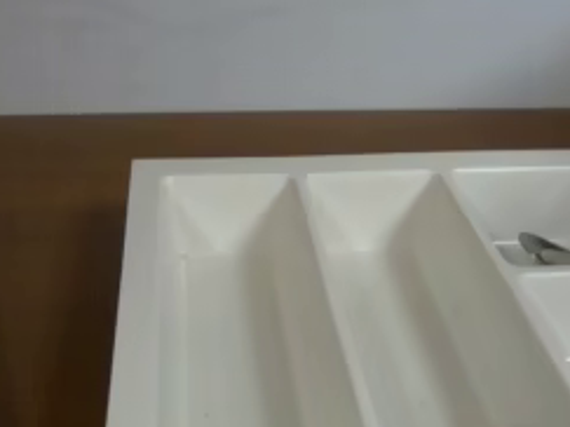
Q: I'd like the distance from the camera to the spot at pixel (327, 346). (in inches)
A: Measured from the camera, the spot at pixel (327, 346) is 13.3 inches away.
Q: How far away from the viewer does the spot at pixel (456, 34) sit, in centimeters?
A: Seen from the camera, the spot at pixel (456, 34) lies at a depth of 61.1 centimeters.
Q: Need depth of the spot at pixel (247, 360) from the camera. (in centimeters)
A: The estimated depth of the spot at pixel (247, 360) from the camera is 36.3 centimeters.
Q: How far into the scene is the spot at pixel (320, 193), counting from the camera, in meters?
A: From where the picture was taken, the spot at pixel (320, 193) is about 0.423 meters away.
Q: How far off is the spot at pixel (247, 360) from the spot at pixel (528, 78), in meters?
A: The real-world distance between the spot at pixel (528, 78) and the spot at pixel (247, 360) is approximately 0.390 meters.
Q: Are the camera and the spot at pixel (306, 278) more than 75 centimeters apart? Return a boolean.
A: False
